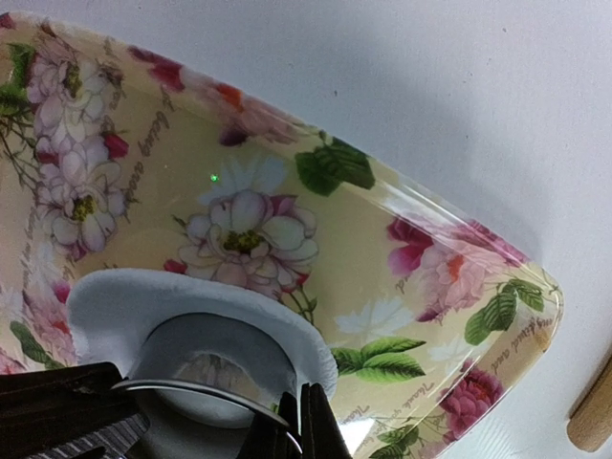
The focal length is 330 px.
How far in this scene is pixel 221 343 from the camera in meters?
0.085

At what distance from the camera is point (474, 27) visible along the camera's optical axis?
0.071 m

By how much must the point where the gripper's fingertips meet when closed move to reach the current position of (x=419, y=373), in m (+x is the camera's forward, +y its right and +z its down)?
(0.013, 0.041, 0.001)

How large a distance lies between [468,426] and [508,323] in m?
0.044

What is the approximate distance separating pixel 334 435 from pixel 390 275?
0.155 ft

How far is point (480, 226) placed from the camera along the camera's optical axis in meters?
0.072

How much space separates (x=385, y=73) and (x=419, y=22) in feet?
0.059

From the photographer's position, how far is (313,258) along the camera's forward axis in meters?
0.091

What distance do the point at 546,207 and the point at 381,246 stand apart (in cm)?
6.1

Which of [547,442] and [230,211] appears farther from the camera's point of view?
[547,442]

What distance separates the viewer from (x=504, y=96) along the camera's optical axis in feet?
0.254

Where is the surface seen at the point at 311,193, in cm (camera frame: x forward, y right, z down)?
(8.5, 0.3, -0.9)

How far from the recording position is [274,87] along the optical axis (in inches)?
3.06

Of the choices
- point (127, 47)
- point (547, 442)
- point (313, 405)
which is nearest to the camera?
point (127, 47)

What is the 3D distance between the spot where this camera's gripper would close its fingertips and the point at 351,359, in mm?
20

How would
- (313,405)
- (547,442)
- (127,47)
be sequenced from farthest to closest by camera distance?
(547,442)
(313,405)
(127,47)

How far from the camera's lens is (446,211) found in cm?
7.2

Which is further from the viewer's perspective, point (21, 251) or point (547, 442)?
point (547, 442)

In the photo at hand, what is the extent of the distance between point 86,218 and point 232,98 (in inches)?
2.39

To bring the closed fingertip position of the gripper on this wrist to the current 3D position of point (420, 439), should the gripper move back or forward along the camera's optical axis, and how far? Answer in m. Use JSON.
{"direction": "forward", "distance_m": 0.021}

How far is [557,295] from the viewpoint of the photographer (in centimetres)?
8.1

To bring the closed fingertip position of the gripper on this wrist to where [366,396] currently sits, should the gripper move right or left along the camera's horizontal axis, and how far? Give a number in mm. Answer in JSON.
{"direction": "right", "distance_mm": 23}

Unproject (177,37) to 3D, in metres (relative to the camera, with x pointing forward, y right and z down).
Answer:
(0.072, -0.032, -0.050)

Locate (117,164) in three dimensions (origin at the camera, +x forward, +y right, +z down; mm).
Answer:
(81, -50, -18)

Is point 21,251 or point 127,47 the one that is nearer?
point 127,47

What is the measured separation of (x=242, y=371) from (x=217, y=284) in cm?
2.7

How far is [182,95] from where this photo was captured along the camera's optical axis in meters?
0.069
